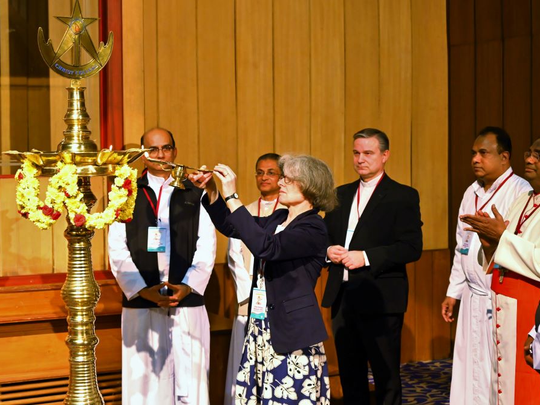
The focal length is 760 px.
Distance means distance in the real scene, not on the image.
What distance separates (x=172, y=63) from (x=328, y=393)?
8.66ft

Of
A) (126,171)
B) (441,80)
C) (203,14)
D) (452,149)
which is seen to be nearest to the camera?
(126,171)

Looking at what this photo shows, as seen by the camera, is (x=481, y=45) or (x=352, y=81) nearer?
(x=352, y=81)

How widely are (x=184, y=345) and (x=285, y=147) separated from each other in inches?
74.5

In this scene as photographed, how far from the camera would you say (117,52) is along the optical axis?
4866mm

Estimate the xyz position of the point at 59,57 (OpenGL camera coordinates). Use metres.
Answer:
(-0.80, 0.56, -2.89)

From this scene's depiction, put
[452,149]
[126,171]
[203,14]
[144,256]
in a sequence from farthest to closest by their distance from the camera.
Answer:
[452,149] → [203,14] → [144,256] → [126,171]

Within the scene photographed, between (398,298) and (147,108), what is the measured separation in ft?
6.68

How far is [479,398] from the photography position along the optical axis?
4.43 metres

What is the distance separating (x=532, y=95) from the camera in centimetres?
667

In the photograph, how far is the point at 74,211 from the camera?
277cm

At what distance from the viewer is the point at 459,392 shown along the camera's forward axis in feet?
15.0

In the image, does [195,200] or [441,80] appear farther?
[441,80]

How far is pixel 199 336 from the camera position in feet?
13.6

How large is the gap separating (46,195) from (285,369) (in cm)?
122

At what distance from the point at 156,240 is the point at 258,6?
2117 mm

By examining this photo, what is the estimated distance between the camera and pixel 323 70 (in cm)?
565

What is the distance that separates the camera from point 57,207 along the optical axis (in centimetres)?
277

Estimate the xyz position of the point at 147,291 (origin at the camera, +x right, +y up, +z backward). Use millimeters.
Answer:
(-641, -468, -3974)

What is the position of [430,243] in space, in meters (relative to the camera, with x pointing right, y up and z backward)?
(1.29, -0.33, -6.12)

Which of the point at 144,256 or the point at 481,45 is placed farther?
the point at 481,45

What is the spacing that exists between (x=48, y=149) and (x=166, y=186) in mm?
1018

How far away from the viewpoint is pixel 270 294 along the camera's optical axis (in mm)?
3231
